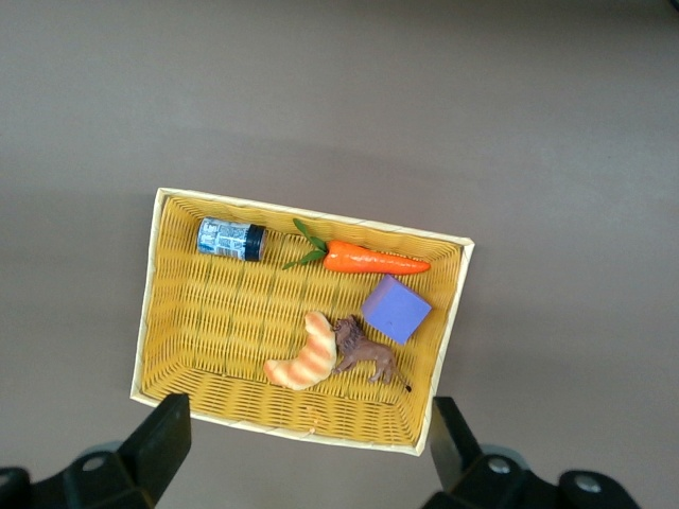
[request] I'd like the distance from the camera to the spot at pixel (243, 107). (in metres) No need to be exact.
[reply] 0.54 metres
[request] please estimate depth for the spot at pixel (416, 409)
(in metres) No need to be exact.
[reply] 0.55 metres
[request] The spot at pixel (450, 404) and the spot at pixel (137, 313): which is further from the camera?
[reply] the spot at pixel (137, 313)
[request] What's the camera's distance to the spot at pixel (608, 126)? (in metres) No need to be exact.
[reply] 0.55 metres
[request] I need to know if the spot at pixel (33, 185) is closer than 0.9 metres to the camera. Answer yes or no.
[reply] yes
[request] Could you estimate how far the spot at pixel (258, 350) is from the camera? (in metres) No need to be exact.
[reply] 0.58 metres
